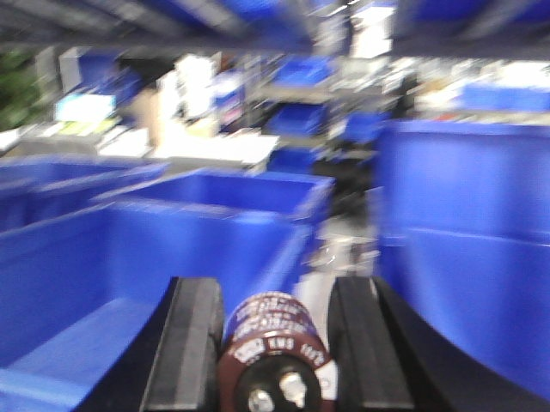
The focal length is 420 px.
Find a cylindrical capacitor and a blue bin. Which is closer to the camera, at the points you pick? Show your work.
Cylindrical capacitor: at (276, 366), depth ≈ 9.5 cm
Blue bin: at (87, 274), depth ≈ 61.4 cm
Depths: 9.5 < 61.4
Closer: cylindrical capacitor
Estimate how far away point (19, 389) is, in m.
0.274
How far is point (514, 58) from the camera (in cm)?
87.9
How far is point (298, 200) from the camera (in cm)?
105.6
